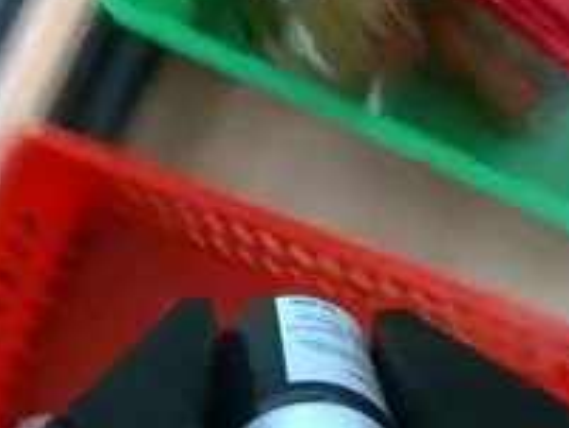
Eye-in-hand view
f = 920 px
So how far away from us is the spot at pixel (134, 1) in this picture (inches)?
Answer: 8.2in.
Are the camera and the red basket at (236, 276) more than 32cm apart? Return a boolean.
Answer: False
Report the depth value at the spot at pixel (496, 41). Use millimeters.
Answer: 189mm.
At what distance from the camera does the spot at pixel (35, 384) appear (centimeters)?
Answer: 24.4cm.
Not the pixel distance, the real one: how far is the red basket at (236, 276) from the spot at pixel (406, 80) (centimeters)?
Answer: 7.0cm.
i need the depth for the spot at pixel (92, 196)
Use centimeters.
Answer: 23.1cm.
